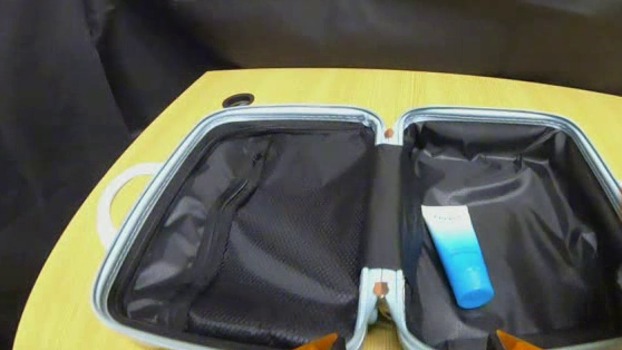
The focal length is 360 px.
### How far is pixel (435, 128) from me, looking through this camera?
A. 26cm B. 38cm
B

### From the viewpoint of this shot, is pixel (145, 168) under 27cm away?
A. No B. Yes
A

### Give me the range from the camera to pixel (520, 76).
A. 56cm B. 79cm
A

